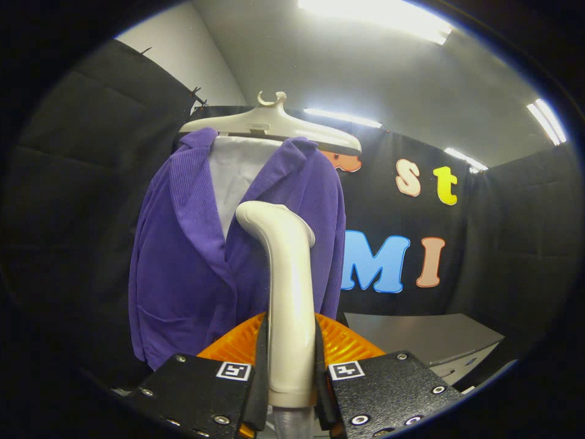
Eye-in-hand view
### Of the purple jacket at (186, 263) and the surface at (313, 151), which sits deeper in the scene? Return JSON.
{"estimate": "surface at (313, 151)"}

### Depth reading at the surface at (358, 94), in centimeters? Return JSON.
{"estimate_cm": 223.6}

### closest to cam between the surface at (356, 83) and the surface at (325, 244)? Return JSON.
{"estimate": "surface at (325, 244)"}

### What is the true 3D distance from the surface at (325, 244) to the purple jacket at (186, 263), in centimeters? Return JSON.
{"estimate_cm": 21.1}

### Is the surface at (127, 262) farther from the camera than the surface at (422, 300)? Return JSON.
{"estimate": false}

